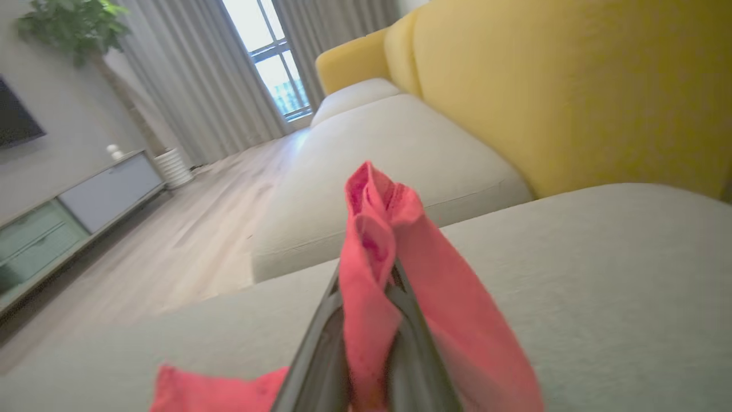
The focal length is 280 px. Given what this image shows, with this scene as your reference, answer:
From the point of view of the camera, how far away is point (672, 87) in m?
0.350

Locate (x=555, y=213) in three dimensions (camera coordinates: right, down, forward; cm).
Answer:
(22.3, -1.8, 32.9)

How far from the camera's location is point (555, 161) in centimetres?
45.0

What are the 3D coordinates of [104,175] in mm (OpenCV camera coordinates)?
(-1979, -400, 2063)

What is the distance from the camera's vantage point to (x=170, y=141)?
3.130 meters

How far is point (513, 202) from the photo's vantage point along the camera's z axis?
489 millimetres

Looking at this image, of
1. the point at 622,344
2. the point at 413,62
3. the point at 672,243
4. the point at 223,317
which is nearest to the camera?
the point at 622,344

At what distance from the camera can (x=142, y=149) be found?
8.130 feet

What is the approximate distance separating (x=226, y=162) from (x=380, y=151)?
122.51 inches

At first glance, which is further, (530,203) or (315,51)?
(315,51)

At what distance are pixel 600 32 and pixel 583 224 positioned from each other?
0.245 metres

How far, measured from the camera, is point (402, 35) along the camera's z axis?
54.24 inches

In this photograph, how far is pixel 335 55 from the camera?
7.680 feet

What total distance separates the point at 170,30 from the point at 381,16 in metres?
2.236

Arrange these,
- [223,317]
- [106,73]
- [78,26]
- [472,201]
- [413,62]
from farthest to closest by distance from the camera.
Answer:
[106,73]
[78,26]
[413,62]
[472,201]
[223,317]

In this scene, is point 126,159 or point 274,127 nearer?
point 126,159

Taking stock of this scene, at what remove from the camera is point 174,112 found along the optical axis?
3266mm

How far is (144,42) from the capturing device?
2.899 m

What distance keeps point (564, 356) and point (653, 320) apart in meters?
0.070

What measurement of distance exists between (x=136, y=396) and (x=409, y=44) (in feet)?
5.102

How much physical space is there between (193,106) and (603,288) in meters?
4.050

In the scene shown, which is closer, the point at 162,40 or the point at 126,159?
the point at 126,159

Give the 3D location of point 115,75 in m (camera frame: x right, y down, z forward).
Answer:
(-2.320, -1.412, 2.487)
